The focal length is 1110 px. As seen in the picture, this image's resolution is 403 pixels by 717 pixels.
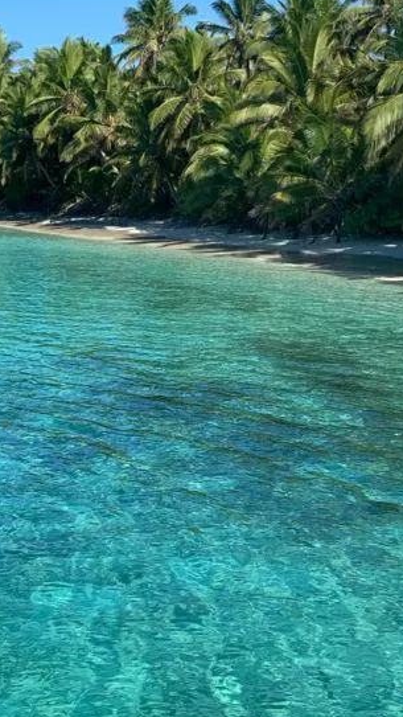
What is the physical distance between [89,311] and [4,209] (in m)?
47.1

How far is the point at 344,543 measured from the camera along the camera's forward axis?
28.3 ft

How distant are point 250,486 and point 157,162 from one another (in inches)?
1645

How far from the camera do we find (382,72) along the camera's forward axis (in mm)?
39576

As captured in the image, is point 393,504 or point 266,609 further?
point 393,504

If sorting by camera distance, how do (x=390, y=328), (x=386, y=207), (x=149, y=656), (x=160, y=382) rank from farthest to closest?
(x=386, y=207), (x=390, y=328), (x=160, y=382), (x=149, y=656)

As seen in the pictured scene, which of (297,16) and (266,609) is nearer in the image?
(266,609)

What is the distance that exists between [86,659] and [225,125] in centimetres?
4036

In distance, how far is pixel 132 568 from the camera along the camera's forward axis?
804cm

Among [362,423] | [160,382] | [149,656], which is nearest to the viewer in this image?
[149,656]

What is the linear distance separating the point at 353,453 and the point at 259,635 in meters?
4.87

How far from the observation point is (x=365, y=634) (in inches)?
269

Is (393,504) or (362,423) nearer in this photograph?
(393,504)

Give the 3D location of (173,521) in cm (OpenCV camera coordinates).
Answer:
(-23, 135, 918)

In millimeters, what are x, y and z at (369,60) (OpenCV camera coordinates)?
(6249, -11048, 41989)

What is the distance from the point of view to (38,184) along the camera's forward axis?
65163 millimetres

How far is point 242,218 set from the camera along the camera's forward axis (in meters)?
47.7

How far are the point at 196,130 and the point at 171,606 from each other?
42.7 m

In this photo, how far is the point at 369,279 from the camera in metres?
32.1

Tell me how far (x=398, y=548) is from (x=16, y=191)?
60145mm

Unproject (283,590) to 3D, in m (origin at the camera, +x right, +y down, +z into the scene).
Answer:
(0.57, 1.60, 7.60)

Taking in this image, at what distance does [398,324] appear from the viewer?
22.3 metres

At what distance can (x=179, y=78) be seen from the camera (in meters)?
49.4
